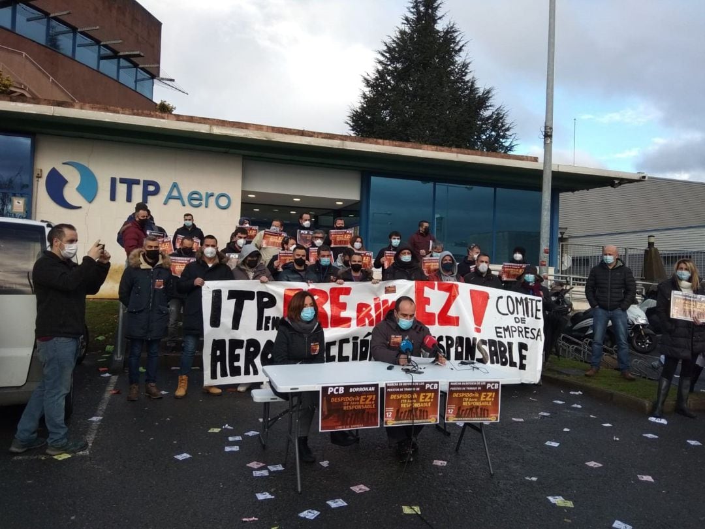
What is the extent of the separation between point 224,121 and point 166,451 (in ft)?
32.5

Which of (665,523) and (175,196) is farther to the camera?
(175,196)

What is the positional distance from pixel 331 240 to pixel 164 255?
12.7ft

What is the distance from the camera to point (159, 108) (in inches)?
992

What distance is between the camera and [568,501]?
4.19 metres

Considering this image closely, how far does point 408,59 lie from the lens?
3797 centimetres

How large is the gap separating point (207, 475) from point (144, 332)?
2.57 m

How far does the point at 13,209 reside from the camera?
1288 cm

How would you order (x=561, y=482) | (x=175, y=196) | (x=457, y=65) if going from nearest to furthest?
(x=561, y=482), (x=175, y=196), (x=457, y=65)

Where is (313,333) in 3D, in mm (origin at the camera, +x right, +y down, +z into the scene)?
(-385, 671, 5312)

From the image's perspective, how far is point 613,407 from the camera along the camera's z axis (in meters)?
7.13

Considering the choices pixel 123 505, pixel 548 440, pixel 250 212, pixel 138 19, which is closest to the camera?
pixel 123 505

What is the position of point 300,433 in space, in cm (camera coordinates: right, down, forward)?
(-45, 146, 471)

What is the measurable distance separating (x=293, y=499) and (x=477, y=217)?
47.1ft

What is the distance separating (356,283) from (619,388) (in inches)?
155

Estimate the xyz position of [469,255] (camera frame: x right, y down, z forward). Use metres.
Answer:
(2.40, -0.19, 11.21)

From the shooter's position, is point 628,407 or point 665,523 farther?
point 628,407

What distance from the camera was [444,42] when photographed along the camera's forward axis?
38625 mm

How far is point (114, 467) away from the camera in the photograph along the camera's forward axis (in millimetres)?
4520

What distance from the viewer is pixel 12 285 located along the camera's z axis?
5.01 metres

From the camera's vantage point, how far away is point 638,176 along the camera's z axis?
53.8 ft

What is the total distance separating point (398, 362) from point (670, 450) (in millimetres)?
2939

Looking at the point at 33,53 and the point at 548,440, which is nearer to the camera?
the point at 548,440
